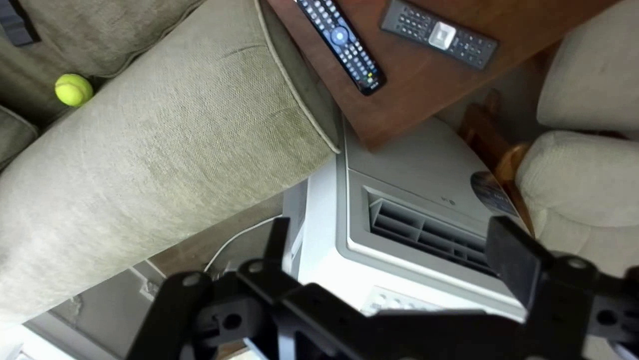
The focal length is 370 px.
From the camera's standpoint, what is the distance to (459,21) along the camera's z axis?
0.590 m

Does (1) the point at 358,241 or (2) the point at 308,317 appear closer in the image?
(2) the point at 308,317

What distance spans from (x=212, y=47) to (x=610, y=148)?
913 mm

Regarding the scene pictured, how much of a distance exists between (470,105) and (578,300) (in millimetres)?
1271

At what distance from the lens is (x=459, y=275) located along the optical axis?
0.556 meters

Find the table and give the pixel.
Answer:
(409,92)

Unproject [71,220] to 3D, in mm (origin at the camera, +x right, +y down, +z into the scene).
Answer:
(-420, 63, 614)

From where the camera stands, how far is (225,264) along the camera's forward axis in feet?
5.148

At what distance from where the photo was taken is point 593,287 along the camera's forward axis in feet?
0.344

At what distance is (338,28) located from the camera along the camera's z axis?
1.865 feet

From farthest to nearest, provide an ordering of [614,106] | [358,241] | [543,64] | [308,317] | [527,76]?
[527,76]
[543,64]
[614,106]
[358,241]
[308,317]

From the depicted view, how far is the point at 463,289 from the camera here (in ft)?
1.814

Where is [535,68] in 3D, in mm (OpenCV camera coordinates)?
(668, -357, 1144)

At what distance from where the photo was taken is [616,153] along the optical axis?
86.7cm

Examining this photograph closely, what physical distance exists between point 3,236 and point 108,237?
0.200 meters

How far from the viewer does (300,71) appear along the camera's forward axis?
56.8cm

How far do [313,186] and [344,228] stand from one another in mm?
191

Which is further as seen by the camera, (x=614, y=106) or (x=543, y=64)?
(x=543, y=64)
